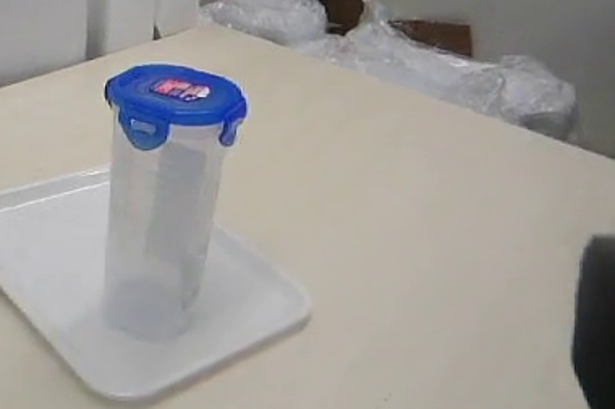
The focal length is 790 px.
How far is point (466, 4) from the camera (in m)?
2.615
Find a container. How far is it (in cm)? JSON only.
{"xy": [178, 117], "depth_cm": 47.9}
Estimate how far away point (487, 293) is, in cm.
66.6
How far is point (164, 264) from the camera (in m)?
0.533
